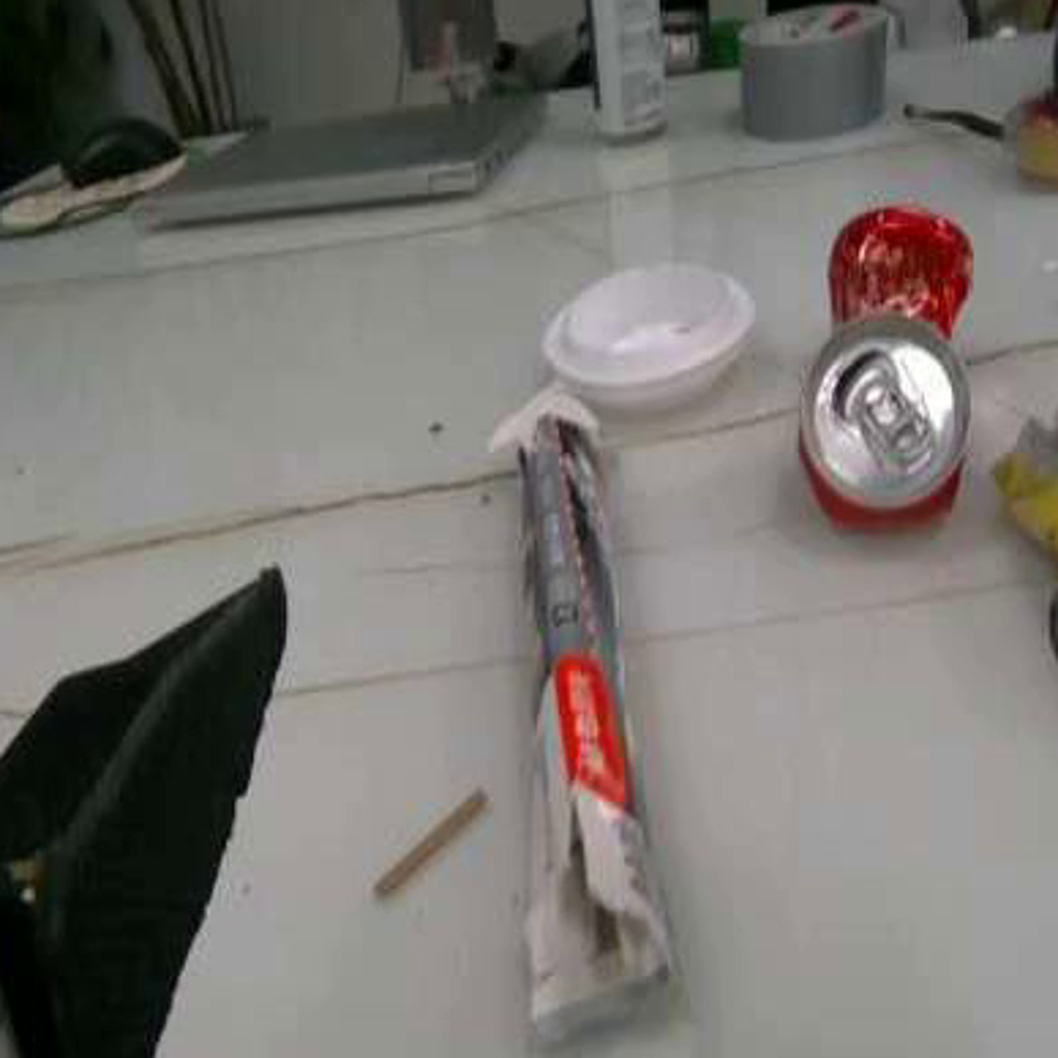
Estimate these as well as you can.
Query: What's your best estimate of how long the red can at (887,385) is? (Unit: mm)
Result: About 113 mm
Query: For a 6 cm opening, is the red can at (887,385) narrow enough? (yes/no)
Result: Yes
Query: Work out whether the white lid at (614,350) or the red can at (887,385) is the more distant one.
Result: The white lid
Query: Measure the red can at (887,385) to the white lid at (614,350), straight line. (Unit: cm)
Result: About 12.5 cm
